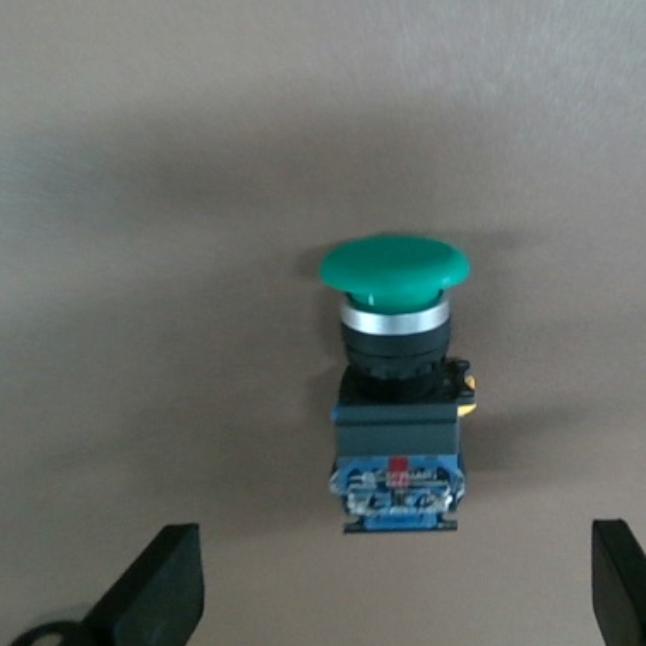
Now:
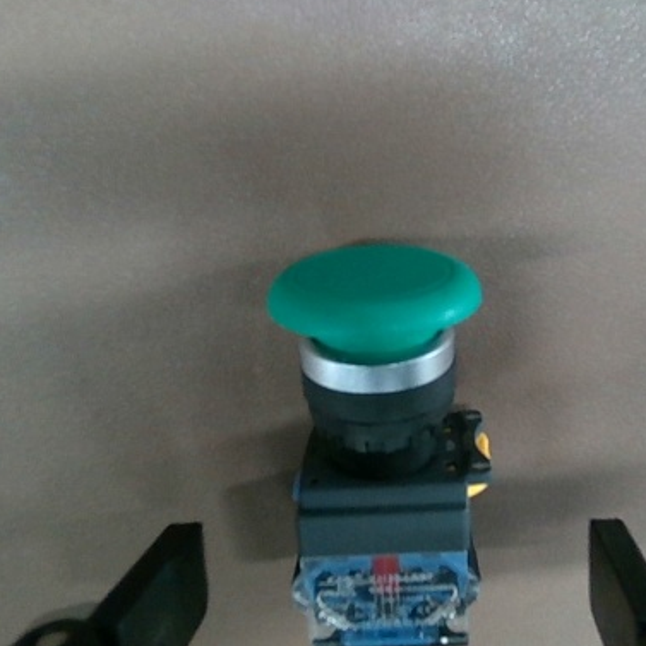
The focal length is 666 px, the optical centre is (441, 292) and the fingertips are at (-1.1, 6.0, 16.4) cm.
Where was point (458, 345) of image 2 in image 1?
[453, 309]
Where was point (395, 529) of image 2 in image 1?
[405, 438]
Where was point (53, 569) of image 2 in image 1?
[142, 481]
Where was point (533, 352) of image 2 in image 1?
[509, 317]
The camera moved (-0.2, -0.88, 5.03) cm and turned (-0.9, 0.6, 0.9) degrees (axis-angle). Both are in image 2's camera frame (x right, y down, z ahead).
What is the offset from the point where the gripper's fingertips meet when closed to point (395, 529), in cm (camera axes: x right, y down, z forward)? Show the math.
Same point in image 1: (405, 438)
Lens distortion: small
Without the rotation = (405, 438) rotated by (0.9, -0.6, -0.9) degrees = (400, 428)
Disparity in y = 428 - 529 = -101 px
Pixels from centre = 428 - 292 = 136 px
Depth = (focal length * move down - pixels from centre * move ahead) / disparity = (666 * (-0.88) - 136 * 5.03) / (-101) = (-586.08 - 684.08) / (-101) = -1270.16 / (-101) = 12.6 cm
Right of the camera = (x - centre x) * depth / focal length = (395 - 441) * 12.6 / 666 = -0.9 cm
Down from the camera = (y - centre y) * depth / focal length = (529 - 292) * 12.6 / 666 = 4.5 cm
Offset = (right, down, depth) - fingertips = (-0.9, 4.5, 12.6) - (-1.1, 6.0, 16.4) = (0.2, -1.5, -3.8) cm
Would closing now pinch that exact spot? no
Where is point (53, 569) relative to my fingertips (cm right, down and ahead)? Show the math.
Same point in image 1: (142, 481)
Lens distortion: small
Without the rotation = (142, 481) rotated by (0.9, -0.6, -0.9) degrees = (138, 475)
Disparity in y = 475 - 569 = -94 px
Pixels from centre = 475 - 292 = 183 px
Depth = (focal length * move down - pixels from centre * move ahead) / disparity = (666 * (-0.88) - 183 * 5.03) / (-94) = (-586.08 - 920.49) / (-94) = -1506.57 / (-94) = 16.0 cm
Right of the camera: about -9.4 cm
Down from the camera: about 6.8 cm
Offset = (right, down, depth) - fingertips = (-9.4, 6.8, 16.0) - (-1.1, 6.0, 16.4) = (-8.3, 0.8, -0.4) cm
Would closing now pinch that exact spot? no
